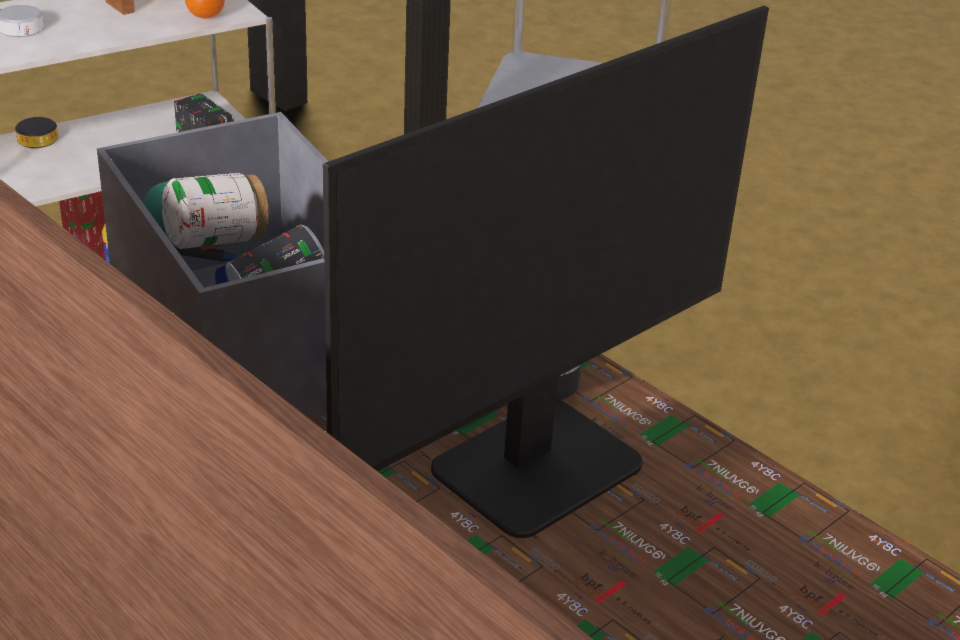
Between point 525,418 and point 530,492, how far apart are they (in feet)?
0.29

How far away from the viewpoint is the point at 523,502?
1669 millimetres

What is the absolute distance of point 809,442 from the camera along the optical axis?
328.5cm

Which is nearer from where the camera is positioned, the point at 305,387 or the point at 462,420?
the point at 462,420

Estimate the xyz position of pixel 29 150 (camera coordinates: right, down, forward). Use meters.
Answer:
(-0.944, -0.355, 3.019)

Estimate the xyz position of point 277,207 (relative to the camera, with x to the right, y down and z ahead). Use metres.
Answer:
(-0.291, -0.162, 2.069)

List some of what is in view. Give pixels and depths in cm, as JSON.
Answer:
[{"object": "jar", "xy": [214, 209], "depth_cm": 177.6}]

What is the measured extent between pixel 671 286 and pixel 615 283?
116mm

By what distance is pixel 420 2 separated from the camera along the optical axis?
123.49 inches

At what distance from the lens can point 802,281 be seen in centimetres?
385.1

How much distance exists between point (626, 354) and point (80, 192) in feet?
4.50

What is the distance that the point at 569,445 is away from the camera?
1759 millimetres

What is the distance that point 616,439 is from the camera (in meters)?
1.77

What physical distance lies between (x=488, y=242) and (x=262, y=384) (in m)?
0.37

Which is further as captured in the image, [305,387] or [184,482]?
[305,387]

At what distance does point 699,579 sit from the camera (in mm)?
1593

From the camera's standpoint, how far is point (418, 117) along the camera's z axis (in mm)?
3291

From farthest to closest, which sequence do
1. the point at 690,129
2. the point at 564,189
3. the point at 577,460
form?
the point at 577,460 > the point at 690,129 > the point at 564,189
